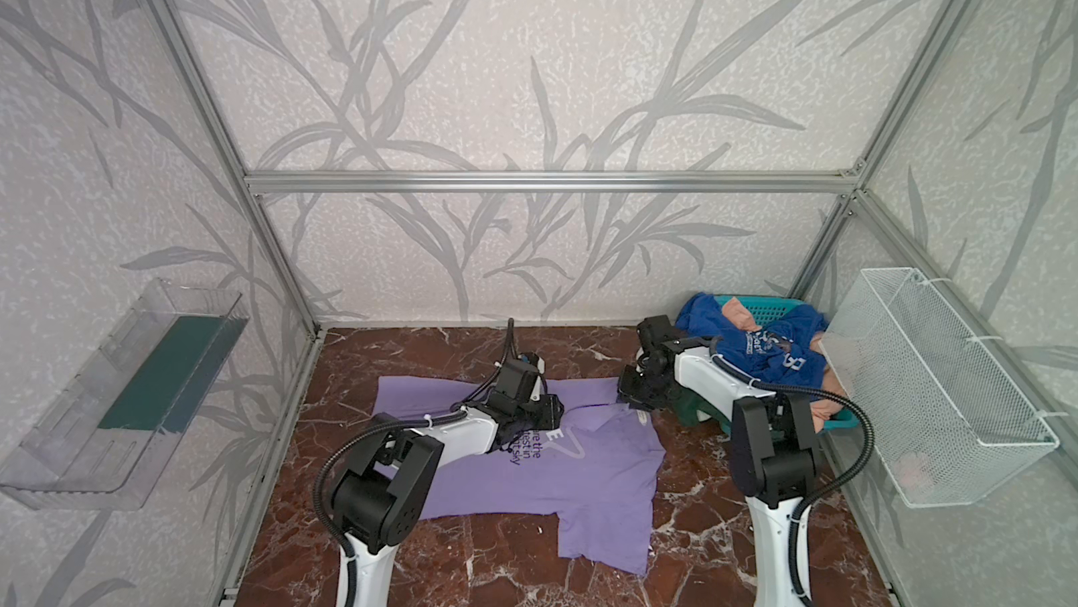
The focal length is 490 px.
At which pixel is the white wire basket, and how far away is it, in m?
(940, 437), 0.784 m
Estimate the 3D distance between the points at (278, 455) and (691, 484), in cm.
85.0
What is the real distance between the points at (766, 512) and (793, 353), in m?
0.544
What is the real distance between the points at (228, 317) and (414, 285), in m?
0.499
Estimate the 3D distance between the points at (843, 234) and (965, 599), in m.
0.701
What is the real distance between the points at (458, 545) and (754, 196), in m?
0.918
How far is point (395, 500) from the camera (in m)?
0.536
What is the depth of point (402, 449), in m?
0.591
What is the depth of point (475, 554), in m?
0.878
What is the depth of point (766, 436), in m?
0.609
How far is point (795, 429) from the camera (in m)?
0.616
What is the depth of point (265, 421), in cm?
108.5
